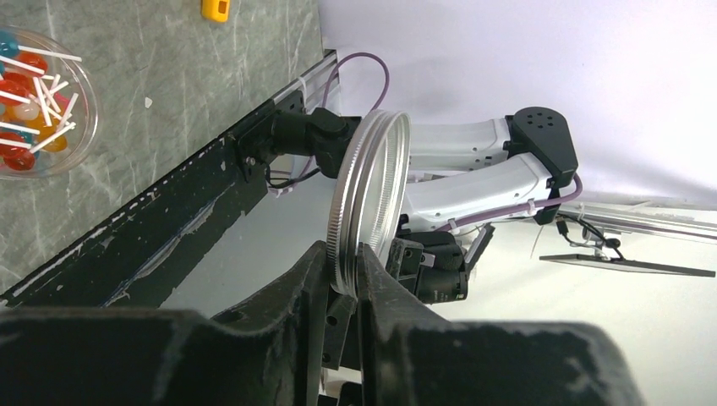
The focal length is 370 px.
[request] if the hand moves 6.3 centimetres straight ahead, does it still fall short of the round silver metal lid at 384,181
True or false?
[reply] false
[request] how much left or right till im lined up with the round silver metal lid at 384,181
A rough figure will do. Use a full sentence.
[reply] The off-center distance of the round silver metal lid at 384,181 from the gripper centerline is 2 centimetres right.
